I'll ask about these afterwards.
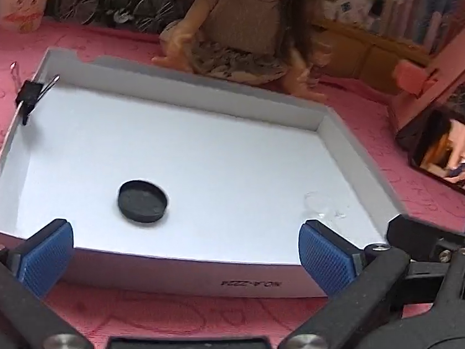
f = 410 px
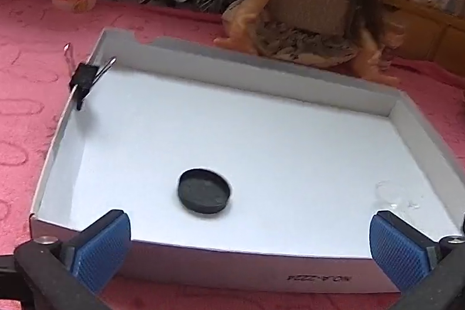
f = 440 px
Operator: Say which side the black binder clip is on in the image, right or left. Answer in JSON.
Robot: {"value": "left"}
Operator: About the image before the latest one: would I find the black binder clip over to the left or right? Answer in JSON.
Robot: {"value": "left"}
